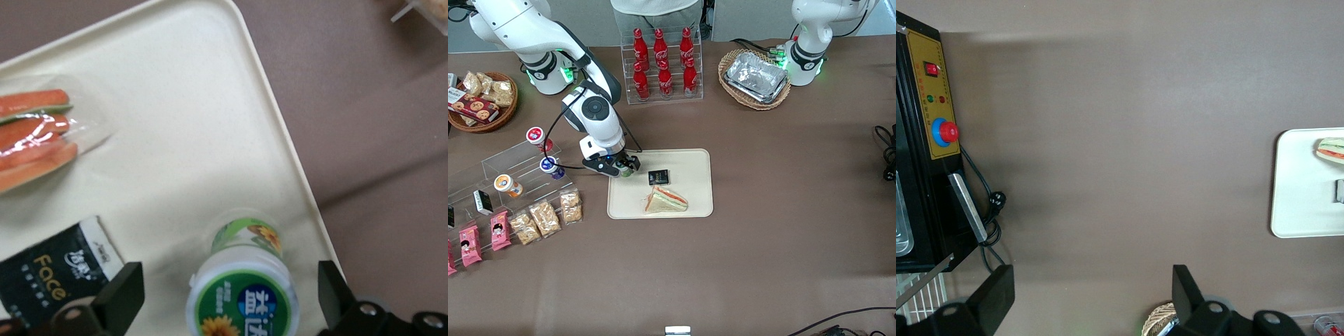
Q1. From the tips of the fingers, how far forward along the approach axis is the black packet at (54, 275) (centimeters)? Roughly is fine.
A1. Something like 4 centimetres.

Q2. Looking at the image, does the black packet at (54, 275) sit to the right of the end effector?
A2. no

Q3. in the cam frame, jaws up or down toward the black packet at (54, 275)
A3. Down, toward the black packet at (54, 275).

